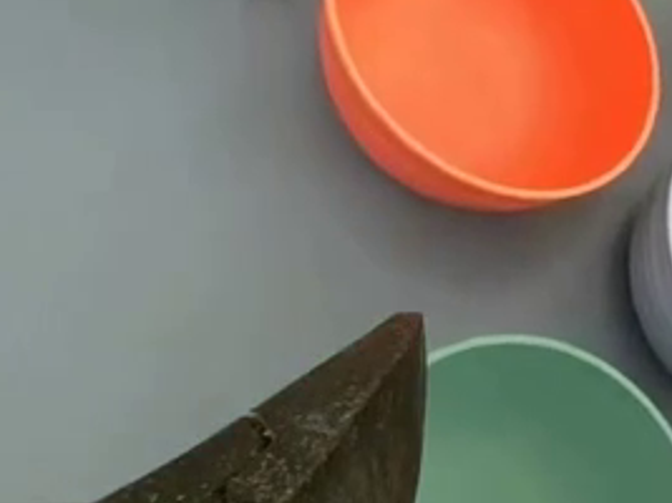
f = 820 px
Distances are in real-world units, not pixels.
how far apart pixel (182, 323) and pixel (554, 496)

around 157 mm

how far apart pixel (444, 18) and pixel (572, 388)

around 184 mm

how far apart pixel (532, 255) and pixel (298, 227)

around 110 mm

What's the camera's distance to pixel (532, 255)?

around 375 mm

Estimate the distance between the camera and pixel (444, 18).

around 375 mm

